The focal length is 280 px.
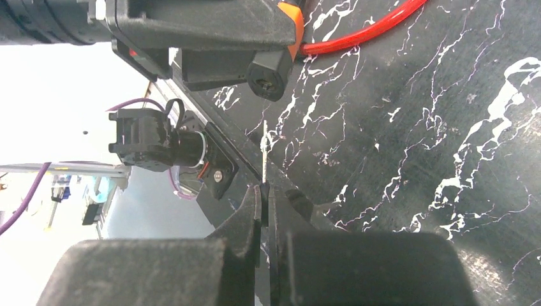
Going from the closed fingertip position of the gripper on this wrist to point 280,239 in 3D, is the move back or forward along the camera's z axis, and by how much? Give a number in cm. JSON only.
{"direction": "back", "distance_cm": 7.6}

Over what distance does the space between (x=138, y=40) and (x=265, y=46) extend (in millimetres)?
62

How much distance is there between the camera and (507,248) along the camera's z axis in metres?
0.204

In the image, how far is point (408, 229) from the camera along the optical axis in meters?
0.252

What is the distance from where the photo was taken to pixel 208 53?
188 mm

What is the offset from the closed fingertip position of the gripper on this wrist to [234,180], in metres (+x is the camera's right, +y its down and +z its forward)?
(-0.049, 0.020, 0.283)

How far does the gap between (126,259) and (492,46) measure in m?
0.291

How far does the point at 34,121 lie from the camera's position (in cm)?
35.5

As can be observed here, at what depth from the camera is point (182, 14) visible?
13.1 cm

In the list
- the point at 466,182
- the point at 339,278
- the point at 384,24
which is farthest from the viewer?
the point at 384,24

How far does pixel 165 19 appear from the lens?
0.129 meters

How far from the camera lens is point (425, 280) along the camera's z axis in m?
0.031

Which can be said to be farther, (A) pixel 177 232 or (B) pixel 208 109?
(A) pixel 177 232

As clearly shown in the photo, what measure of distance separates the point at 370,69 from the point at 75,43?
0.849 feet

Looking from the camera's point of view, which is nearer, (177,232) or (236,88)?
(236,88)

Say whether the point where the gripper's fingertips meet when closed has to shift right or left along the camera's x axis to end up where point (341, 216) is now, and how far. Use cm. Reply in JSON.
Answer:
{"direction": "right", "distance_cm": 8.4}

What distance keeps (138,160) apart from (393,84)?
1.100ft

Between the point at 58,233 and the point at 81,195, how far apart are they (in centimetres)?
36.8

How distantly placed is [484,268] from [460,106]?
13.1 cm

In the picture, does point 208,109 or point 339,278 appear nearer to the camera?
point 339,278

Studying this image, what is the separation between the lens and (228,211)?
1.421ft

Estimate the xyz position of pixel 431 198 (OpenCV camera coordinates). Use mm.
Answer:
(141, 38, 241)

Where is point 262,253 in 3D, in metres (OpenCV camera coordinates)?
(-0.002, 0.025, 0.071)

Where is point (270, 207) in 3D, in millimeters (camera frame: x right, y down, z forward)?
(0, 20, 107)

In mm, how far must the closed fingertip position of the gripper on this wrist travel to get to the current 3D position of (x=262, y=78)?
62

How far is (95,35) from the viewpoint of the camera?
0.166 meters

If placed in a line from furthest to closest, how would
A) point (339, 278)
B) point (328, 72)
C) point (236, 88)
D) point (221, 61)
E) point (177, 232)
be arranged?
point (177, 232) > point (236, 88) > point (328, 72) > point (221, 61) > point (339, 278)
